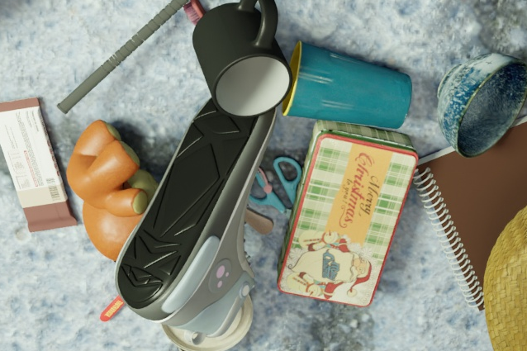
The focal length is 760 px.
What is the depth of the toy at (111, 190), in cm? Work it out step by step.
Opposite edges: (97, 120), (113, 261)
Physical size parallel to the image plane ≈ 15.0 cm
Size in the image = √((113 − 97)² + (261 − 120)²) = 142 px
Depth = focal length × physical size ÷ size in the image = 760 × 15.0 ÷ 142 = 80.3 cm
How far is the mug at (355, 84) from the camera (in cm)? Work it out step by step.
Opposite edges: (292, 78), (411, 99)
Physical size parallel to the image plane ≈ 12.4 cm
Size in the image = √((411 − 292)² + (99 − 78)²) = 121 px
Depth = focal length × physical size ÷ size in the image = 760 × 12.4 ÷ 121 = 77.9 cm
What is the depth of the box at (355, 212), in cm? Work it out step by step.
Opposite edges: (370, 126), (325, 300)
Physical size parallel to the image plane ≈ 19.7 cm
Size in the image = √((370 − 325)² + (300 − 126)²) = 180 px
Depth = focal length × physical size ÷ size in the image = 760 × 19.7 ÷ 180 = 83.2 cm
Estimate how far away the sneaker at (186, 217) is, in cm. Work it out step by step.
Opposite edges: (274, 109), (158, 323)
Physical size parallel to the image plane ≈ 25.3 cm
Size in the image = √((274 − 158)² + (323 − 109)²) = 243 px
Depth = focal length × physical size ÷ size in the image = 760 × 25.3 ÷ 243 = 79.1 cm
